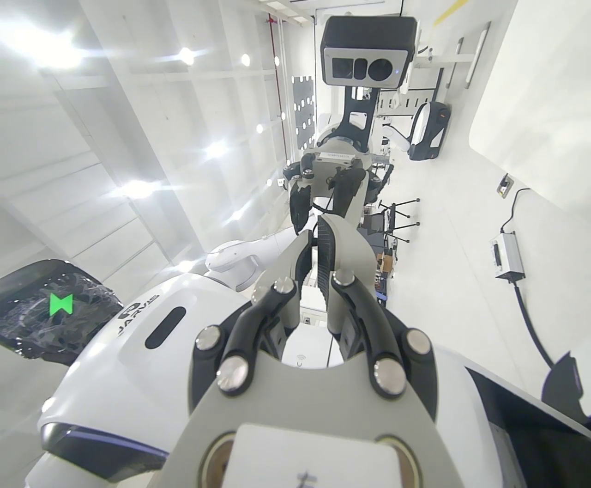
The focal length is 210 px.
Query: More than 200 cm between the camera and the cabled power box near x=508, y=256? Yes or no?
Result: No
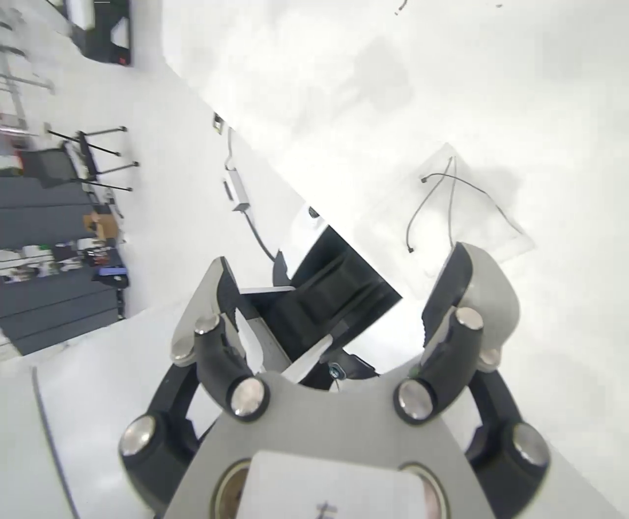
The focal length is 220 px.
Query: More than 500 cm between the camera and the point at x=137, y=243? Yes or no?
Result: No
